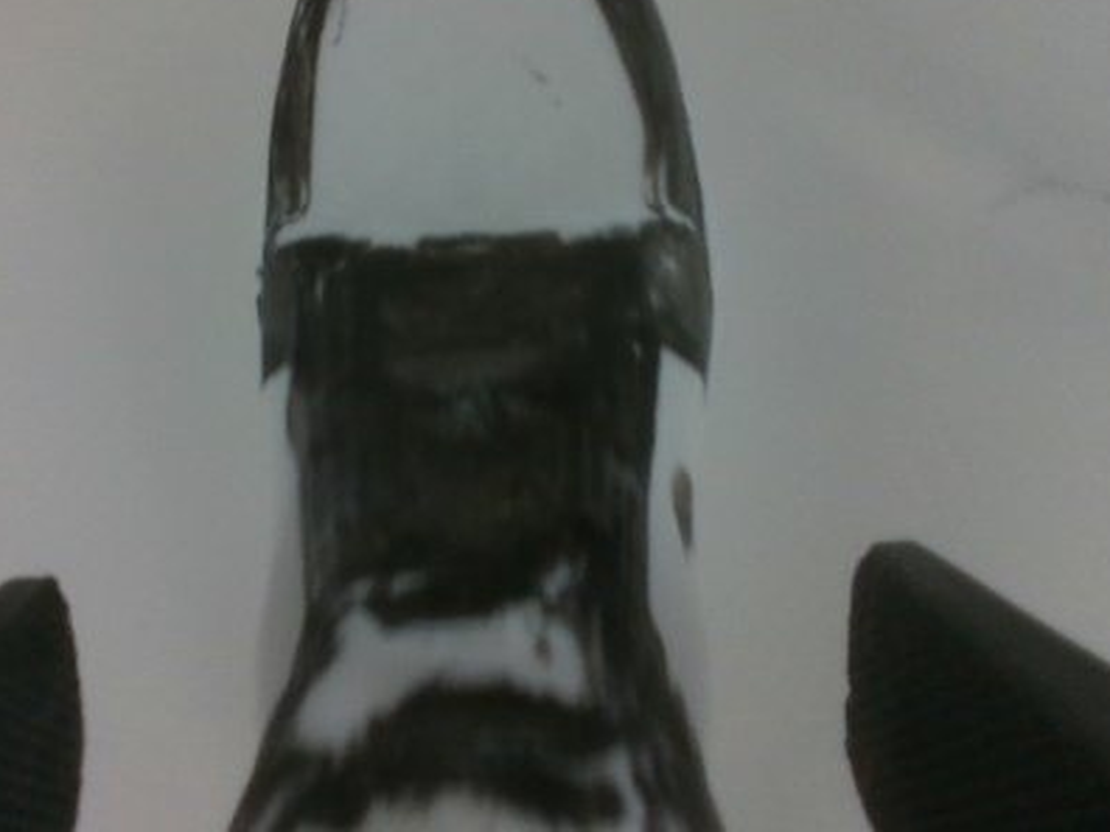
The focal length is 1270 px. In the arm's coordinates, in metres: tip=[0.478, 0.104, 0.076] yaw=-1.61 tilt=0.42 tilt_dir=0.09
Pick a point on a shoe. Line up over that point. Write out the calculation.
Shoe: pixel (477, 385)
Spot straight below the gripper: (488, 638)
Gap right in the image ~ 0.000 m
Gap up in the image ~ 0.024 m
Image right, in the arm's axes = (cos(yaw), sin(yaw)) = (cos(-1.61), sin(-1.61)) = (-0.039, -0.999)
Image up, in the arm's axes = (-sin(yaw), cos(yaw)) = (0.999, -0.039)
Move = gap right * image right + gap up * image up = 0.000 * (-0.039, -0.999) + 0.024 * (0.999, -0.039) = (0.024, -0.001) m
New position = tip + move = (0.478, 0.104) + (0.024, -0.001) = (0.502, 0.103) m
Distance to move = sqrt(0.024**2 + (-0.001)**2) = 0.024 m
Lined up to begin with (within 0.02 m)? 0.024 >= 0.02, so no
